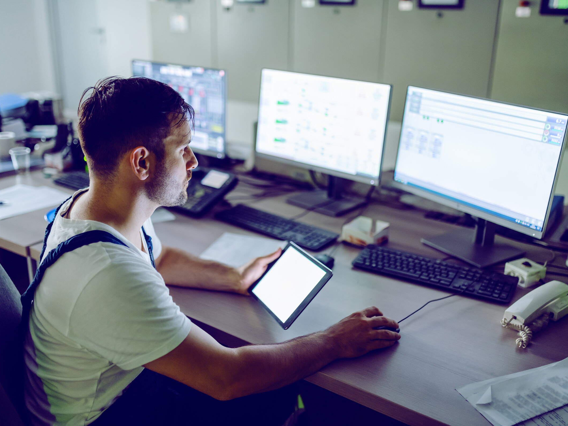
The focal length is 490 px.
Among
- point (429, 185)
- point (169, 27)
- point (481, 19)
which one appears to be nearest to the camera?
point (429, 185)

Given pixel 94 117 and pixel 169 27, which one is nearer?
pixel 94 117

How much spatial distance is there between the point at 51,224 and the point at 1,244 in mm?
621

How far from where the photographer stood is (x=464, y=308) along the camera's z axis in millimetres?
1250

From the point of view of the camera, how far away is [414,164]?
5.32ft

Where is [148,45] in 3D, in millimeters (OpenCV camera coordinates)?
(-1020, -1261, 3631)

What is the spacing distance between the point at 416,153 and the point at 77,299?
1.15 m

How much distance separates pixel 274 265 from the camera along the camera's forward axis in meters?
1.33

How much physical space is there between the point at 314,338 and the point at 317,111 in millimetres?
1029

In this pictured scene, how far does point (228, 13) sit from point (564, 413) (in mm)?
2574

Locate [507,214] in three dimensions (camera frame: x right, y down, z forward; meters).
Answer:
(0.64, 0.00, 1.40)

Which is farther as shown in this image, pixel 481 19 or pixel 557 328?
pixel 481 19

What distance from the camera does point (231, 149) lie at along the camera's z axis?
2.50 meters

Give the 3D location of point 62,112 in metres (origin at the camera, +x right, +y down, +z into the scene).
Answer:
(-1.38, -0.63, 2.99)

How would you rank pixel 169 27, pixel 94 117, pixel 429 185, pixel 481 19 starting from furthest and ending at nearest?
pixel 169 27
pixel 481 19
pixel 429 185
pixel 94 117

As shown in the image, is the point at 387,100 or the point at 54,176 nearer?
the point at 387,100

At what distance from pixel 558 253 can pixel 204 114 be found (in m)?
1.44

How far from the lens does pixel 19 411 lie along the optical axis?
102 cm

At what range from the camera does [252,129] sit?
2.23m

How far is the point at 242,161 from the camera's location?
8.06ft

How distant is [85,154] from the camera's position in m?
1.06

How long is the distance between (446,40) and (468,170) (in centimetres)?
86

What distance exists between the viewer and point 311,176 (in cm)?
216
